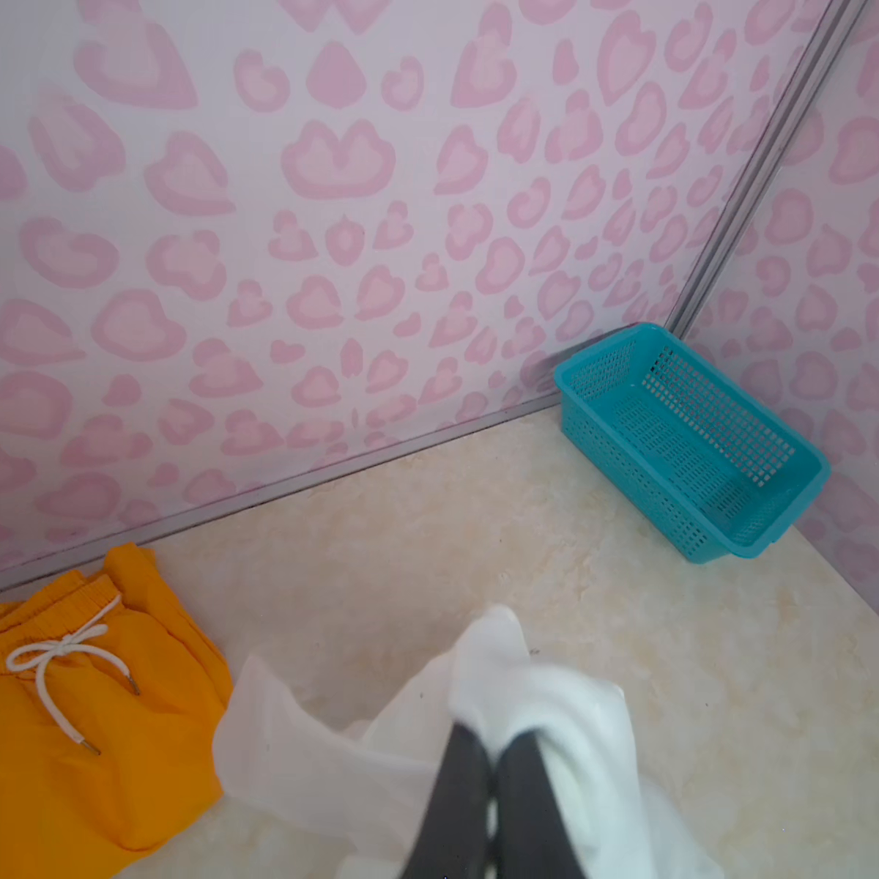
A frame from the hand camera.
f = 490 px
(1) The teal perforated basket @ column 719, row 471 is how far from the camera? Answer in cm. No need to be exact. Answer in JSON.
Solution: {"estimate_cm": 80}
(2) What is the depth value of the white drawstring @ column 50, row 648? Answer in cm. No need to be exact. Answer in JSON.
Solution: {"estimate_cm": 44}
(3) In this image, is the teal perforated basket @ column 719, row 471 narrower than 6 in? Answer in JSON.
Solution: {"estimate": false}
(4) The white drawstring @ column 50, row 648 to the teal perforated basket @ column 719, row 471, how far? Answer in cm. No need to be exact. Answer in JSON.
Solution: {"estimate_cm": 86}
